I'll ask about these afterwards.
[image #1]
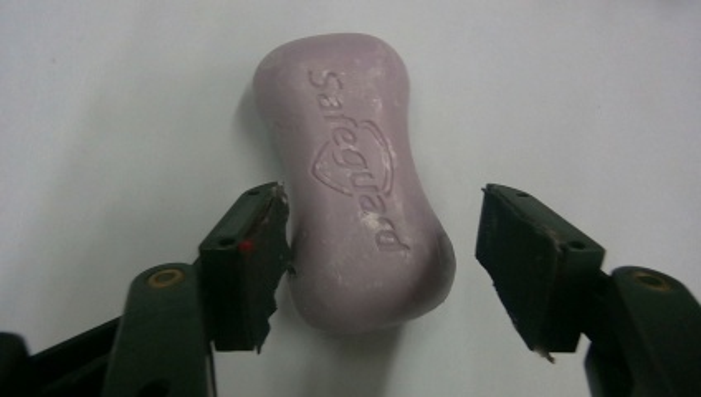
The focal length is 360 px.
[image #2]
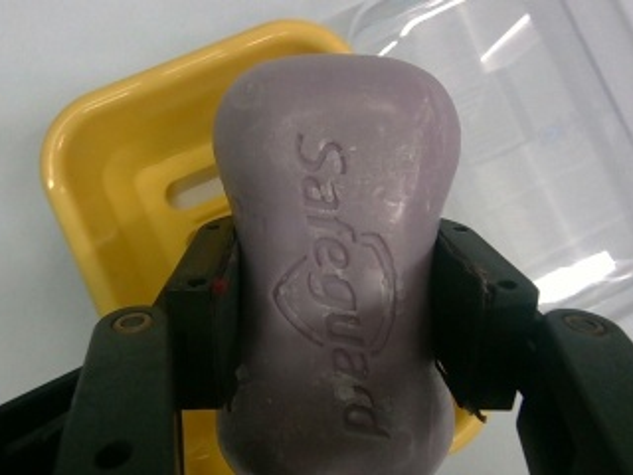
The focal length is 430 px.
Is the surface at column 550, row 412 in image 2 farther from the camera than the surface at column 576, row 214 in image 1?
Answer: no
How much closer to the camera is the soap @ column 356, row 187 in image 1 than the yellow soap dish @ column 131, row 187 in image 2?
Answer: 45 mm
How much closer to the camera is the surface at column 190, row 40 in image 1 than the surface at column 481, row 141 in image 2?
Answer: 28 mm
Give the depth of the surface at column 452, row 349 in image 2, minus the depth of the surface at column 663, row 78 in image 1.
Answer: -76 mm
